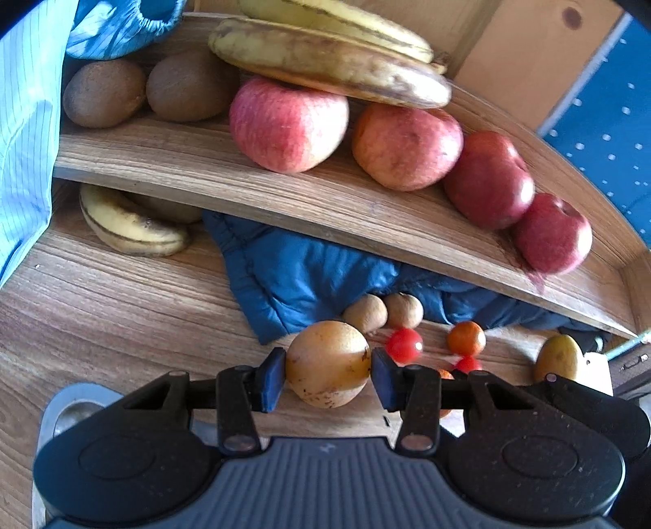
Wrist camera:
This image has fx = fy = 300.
Seen from the camera, of the spot at pixel (480,93) and the spot at pixel (438,143) the further one is the spot at pixel (480,93).
Between the spot at pixel (438,143) and the spot at pixel (237,167), the distance is 4.5 in.
Between the spot at pixel (363,76) and the spot at pixel (473,283), the object deeper in the scene is the spot at pixel (473,283).
The straight-line distance between the spot at pixel (492,175) and the spot at pixel (473,283) is 2.9 in.
